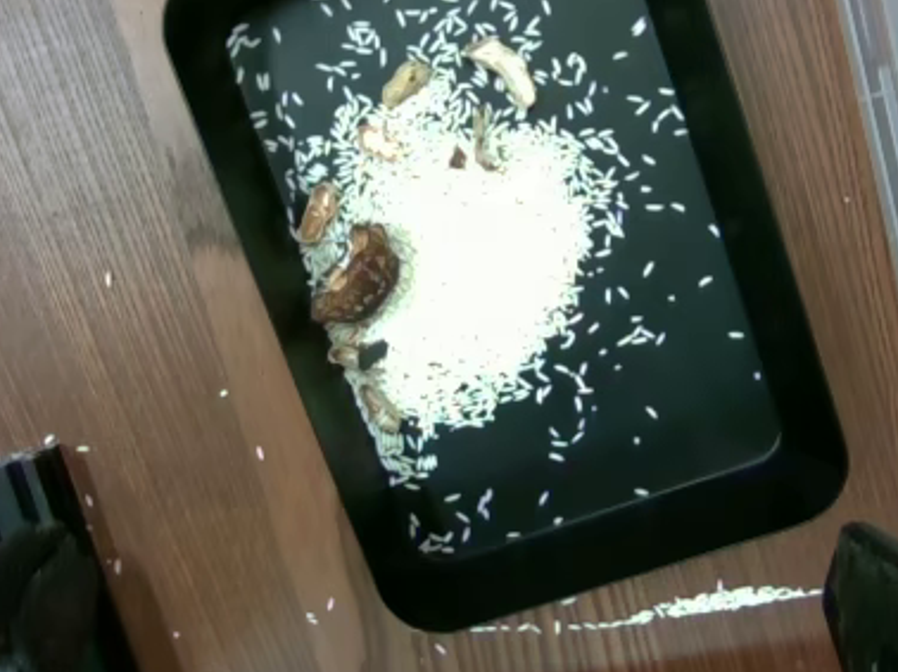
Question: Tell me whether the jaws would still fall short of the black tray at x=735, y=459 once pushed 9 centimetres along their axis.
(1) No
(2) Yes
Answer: 2

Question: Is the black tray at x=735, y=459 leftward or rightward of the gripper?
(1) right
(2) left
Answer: 1

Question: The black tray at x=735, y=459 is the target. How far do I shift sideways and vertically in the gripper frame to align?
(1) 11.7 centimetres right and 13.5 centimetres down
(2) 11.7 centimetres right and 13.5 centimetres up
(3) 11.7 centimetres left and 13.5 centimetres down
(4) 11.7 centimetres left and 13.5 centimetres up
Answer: 1

